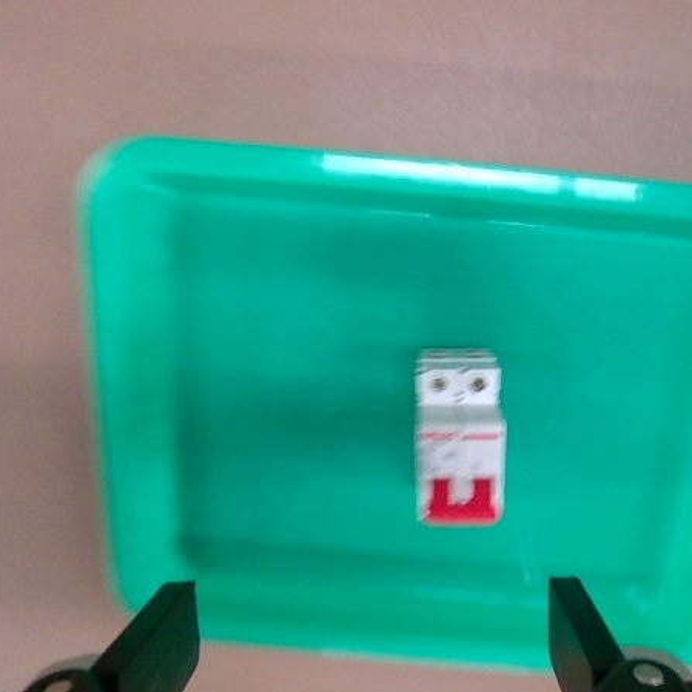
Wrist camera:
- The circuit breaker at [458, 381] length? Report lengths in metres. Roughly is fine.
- I'd say 0.08 metres.
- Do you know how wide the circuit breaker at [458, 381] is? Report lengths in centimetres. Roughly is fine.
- roughly 4 centimetres
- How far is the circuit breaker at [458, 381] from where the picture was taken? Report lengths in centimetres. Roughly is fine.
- Approximately 27 centimetres.
